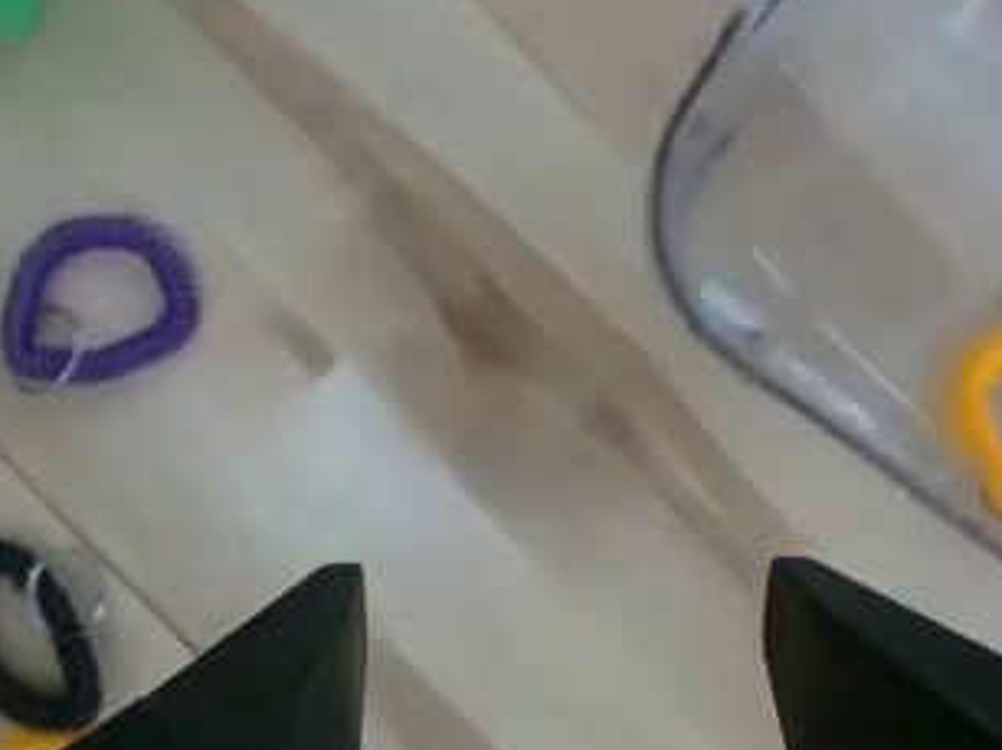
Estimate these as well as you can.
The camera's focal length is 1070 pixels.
<question>From the camera's own point of view, is the purple spring keychain at 44,365 toward its left or right?</question>
<answer>left</answer>
<question>If the photo is revealed on screen with an upward wipe, which of the purple spring keychain at 44,365 or the black spring keychain at 57,715 shows up first?</question>
<answer>the black spring keychain</answer>
<question>To get the black spring keychain at 57,715 centred in the shot as soon as possible, should the camera turn right or left?</question>
<answer>left</answer>
<question>If each object's y is its pixel distance from the top edge of the image, which is nearer zero, the purple spring keychain at 44,365 or the black spring keychain at 57,715?</question>
<answer>the purple spring keychain</answer>
<question>After a quarter turn to the right, which edge would the black spring keychain at 57,715 be closer to, the bottom or top?</question>
<answer>top</answer>
